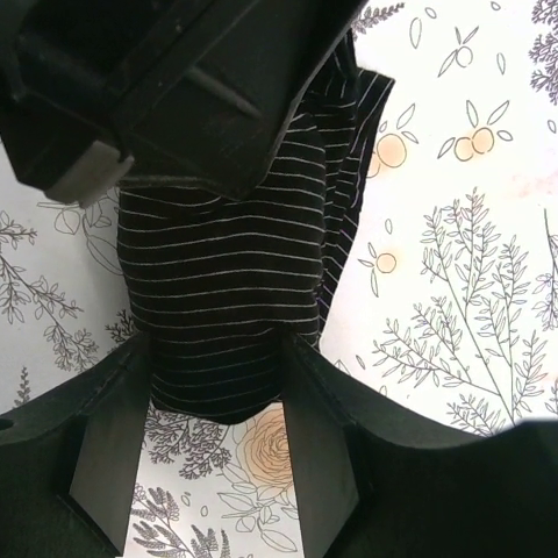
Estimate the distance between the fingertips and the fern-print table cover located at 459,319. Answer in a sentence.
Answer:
The fern-print table cover located at 459,319 lies roughly 11.1 cm from the fingertips.
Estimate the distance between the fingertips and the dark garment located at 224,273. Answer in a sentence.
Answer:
The dark garment located at 224,273 lies roughly 2.6 cm from the fingertips.
